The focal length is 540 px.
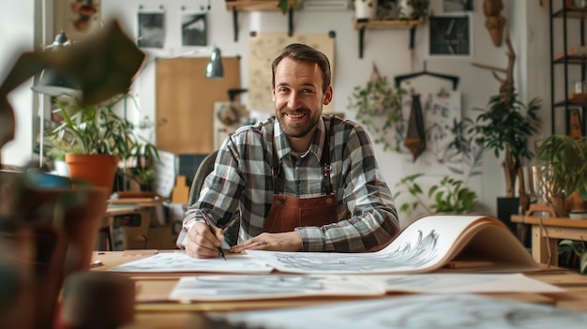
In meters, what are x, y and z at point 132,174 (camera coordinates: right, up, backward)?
(-1.14, -0.07, -3.81)

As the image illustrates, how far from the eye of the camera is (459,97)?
4059mm

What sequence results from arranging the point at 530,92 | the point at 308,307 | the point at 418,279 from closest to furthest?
the point at 308,307
the point at 418,279
the point at 530,92

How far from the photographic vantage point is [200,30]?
4059 mm

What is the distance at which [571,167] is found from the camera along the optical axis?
2098 mm

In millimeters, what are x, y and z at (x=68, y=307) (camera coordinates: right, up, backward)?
(-167, -107, -399)

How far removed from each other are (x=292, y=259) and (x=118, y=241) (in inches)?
79.2

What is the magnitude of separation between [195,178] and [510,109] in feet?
9.52

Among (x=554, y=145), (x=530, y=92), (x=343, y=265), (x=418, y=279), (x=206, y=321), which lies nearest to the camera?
(x=206, y=321)

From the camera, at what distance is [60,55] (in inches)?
13.7

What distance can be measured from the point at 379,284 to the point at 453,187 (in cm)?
354

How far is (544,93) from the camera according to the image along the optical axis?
12.9 ft

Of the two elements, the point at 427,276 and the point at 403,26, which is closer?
the point at 427,276

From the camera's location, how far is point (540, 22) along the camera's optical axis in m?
3.96

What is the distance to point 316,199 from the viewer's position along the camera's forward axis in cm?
157

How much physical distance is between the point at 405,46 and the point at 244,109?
131cm

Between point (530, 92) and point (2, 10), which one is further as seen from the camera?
point (530, 92)

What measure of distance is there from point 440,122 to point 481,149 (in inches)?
14.5

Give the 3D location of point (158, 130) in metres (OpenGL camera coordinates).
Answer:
(-1.00, 0.25, -3.99)

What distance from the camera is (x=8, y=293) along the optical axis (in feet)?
1.10

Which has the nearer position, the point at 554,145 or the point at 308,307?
the point at 308,307

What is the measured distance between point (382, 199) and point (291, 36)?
2.82 meters

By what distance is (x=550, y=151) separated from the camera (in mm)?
2248
